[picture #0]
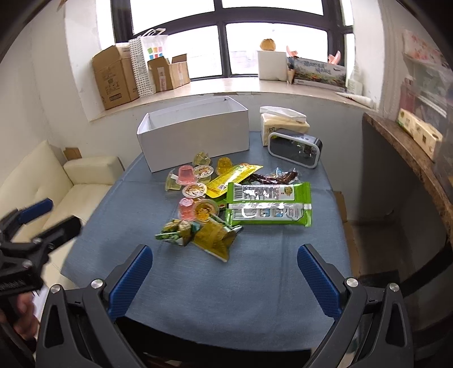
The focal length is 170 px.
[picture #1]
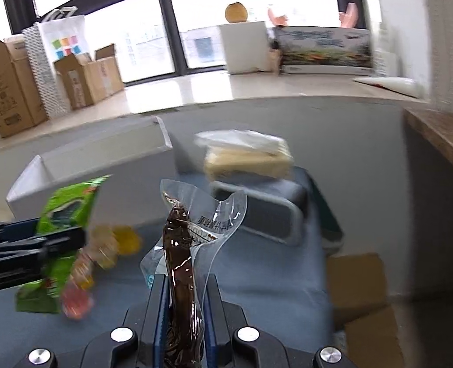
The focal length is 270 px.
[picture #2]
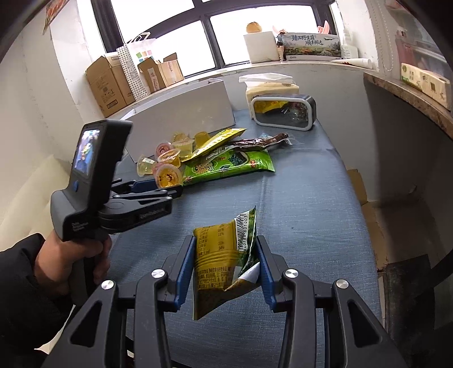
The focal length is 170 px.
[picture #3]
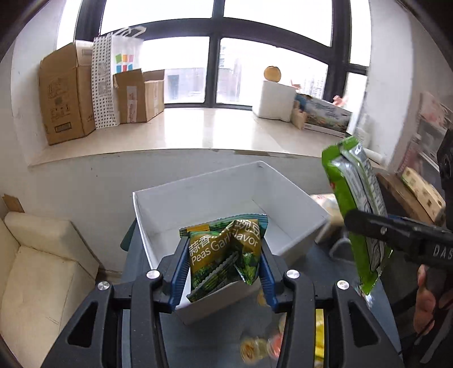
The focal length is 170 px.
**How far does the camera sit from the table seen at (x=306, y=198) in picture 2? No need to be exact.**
8 in

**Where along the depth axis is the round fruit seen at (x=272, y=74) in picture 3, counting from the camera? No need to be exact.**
25 in

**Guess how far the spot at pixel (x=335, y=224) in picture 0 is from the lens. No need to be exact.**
11 in

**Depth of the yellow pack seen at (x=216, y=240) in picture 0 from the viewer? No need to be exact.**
10 in

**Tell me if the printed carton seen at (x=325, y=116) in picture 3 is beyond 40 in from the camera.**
no

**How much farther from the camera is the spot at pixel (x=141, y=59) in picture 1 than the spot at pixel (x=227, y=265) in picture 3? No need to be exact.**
37 in

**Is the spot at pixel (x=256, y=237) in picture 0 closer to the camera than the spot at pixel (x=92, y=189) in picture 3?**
yes

